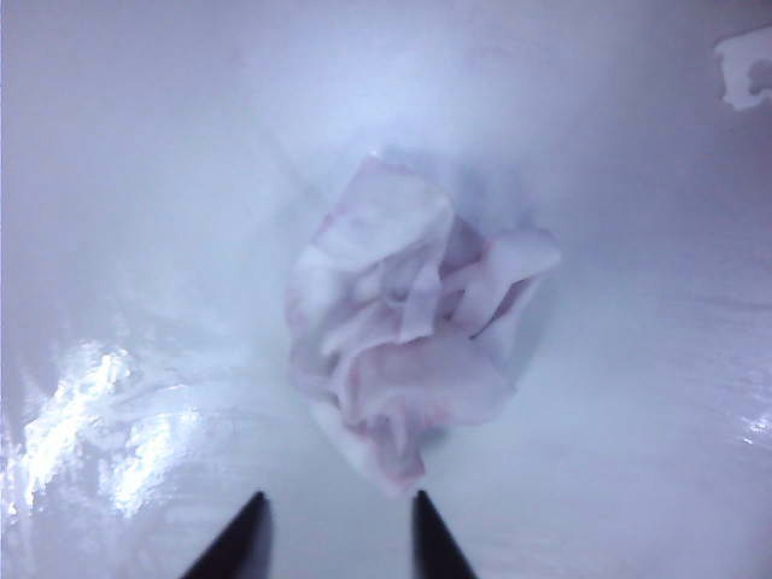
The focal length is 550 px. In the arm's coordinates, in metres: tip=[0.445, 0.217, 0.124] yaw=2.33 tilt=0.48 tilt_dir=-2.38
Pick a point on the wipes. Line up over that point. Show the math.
Wipes: at (404, 349)
Spot straight below the gripper: (370, 379)
Offset right in the picture: about 0.012 m
Offset up in the picture: about 0.010 m
Picture right, in the arm's axes = (cos(yaw), sin(yaw)) = (cos(2.33), sin(2.33)) = (-0.688, 0.725)
Picture up, in the arm's axes = (-sin(yaw), cos(yaw)) = (-0.725, -0.688)
Move = offset right * picture right + offset up * picture up = 0.012 * (-0.688, 0.725) + 0.010 * (-0.725, -0.688) = (-0.016, 0.002) m
Goal = tip + move = (0.445, 0.217) + (-0.016, 0.002) = (0.429, 0.219) m
Distance to move = sqrt((-0.016)^2 + 0.002^2) = 0.016 m
Lined up to begin with (within 0.02 m)? 0.016 < 0.02, so yes
